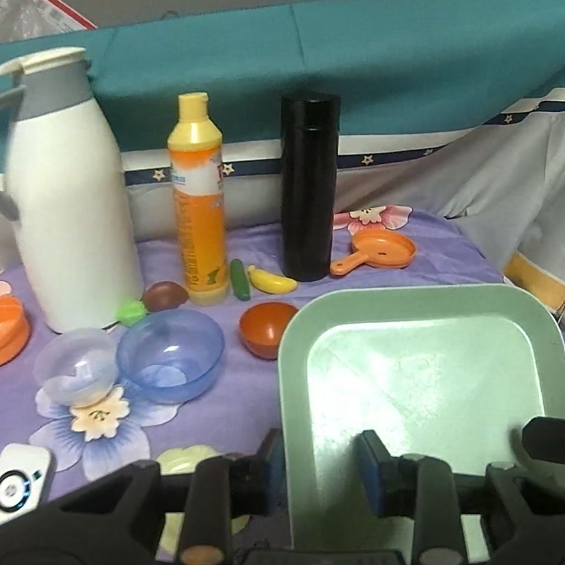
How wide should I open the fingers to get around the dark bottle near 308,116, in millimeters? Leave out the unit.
62

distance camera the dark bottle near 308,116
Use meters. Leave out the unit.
0.380

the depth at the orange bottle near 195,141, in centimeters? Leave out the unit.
34.0

